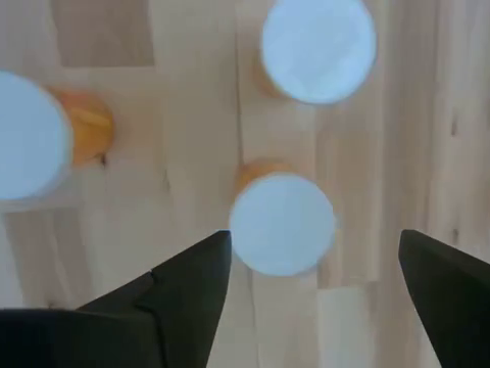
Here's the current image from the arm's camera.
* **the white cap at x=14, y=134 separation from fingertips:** 11 centimeters
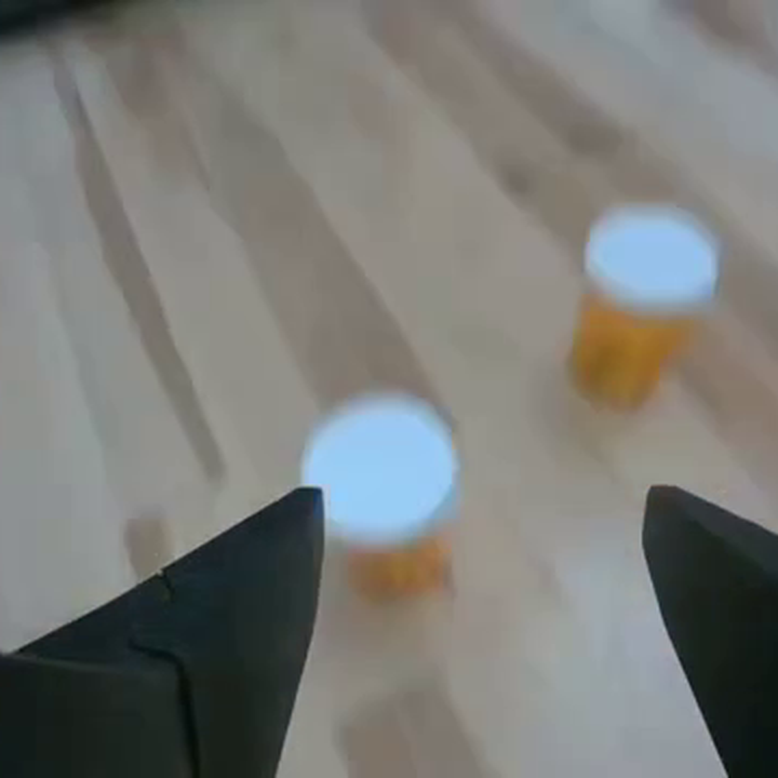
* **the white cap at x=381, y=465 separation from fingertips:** 9 centimeters
